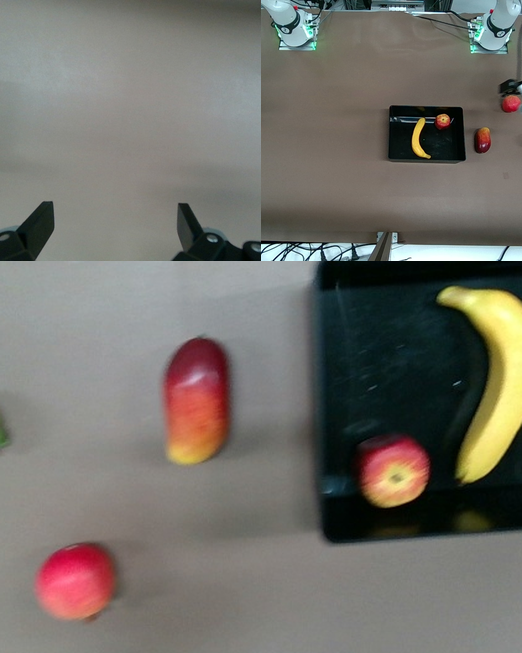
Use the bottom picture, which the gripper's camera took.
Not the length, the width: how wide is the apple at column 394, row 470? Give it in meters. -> about 0.066m
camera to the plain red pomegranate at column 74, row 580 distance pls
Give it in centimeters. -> about 49.0cm
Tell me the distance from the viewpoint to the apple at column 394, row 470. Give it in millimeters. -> about 446mm
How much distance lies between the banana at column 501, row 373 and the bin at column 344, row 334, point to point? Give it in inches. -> about 6.0in
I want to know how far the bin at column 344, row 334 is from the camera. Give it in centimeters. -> about 46.9cm
